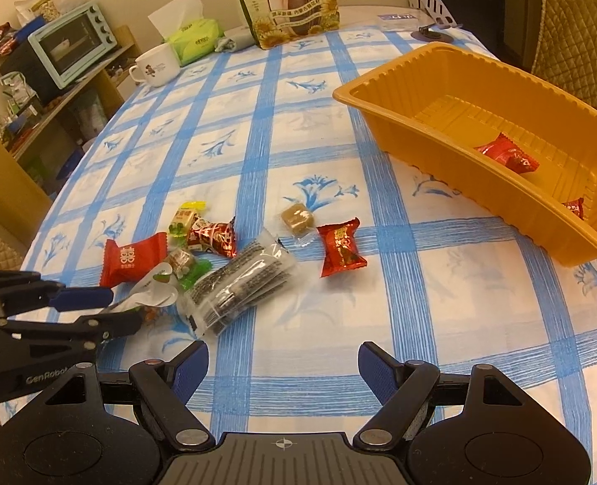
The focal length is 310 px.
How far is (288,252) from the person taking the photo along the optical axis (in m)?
0.222

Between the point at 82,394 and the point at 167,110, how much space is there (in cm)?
52.8

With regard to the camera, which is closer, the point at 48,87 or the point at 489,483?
the point at 489,483

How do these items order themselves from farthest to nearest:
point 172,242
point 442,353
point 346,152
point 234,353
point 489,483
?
point 346,152, point 172,242, point 234,353, point 442,353, point 489,483

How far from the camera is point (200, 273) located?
246mm

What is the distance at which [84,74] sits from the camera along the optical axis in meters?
0.912

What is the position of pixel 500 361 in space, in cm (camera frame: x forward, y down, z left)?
(16.0, 7.3, -13.1)

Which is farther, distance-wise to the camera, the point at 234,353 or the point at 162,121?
the point at 162,121

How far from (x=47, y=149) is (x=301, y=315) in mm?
1475

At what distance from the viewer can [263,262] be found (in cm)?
21.7

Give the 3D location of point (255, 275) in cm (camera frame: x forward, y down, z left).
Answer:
(21.2, 2.2, 2.9)

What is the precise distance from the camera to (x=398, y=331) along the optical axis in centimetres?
19.0

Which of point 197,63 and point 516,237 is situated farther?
point 197,63

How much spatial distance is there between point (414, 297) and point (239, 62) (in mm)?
564

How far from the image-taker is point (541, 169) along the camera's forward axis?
0.798 ft

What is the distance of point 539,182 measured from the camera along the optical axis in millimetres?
234

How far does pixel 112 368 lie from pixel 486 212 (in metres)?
0.338

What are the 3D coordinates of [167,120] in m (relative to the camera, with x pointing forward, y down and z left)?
(0.452, -0.202, 0.209)

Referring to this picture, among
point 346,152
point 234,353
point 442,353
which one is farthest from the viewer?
point 346,152

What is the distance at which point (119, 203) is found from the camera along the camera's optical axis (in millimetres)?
346

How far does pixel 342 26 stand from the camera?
58.0 cm

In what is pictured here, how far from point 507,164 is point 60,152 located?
158.6cm

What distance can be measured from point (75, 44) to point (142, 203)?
3.992ft
